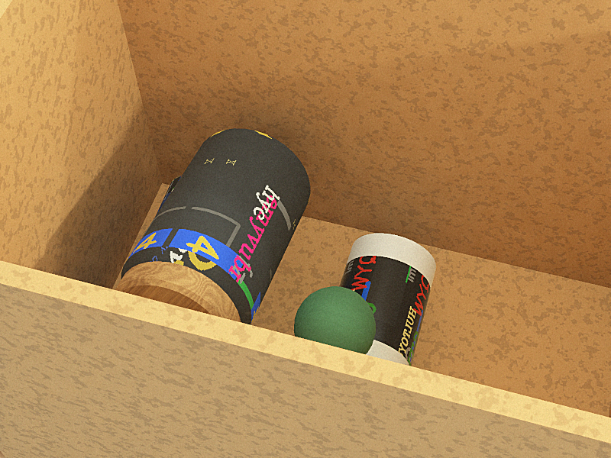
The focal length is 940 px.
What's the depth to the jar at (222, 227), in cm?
42.2 cm
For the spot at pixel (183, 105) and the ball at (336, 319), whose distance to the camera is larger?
the spot at pixel (183, 105)
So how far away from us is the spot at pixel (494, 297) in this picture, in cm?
53.9 cm
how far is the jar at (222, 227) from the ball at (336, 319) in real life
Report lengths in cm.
6.9 cm
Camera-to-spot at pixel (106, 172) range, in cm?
50.0 cm
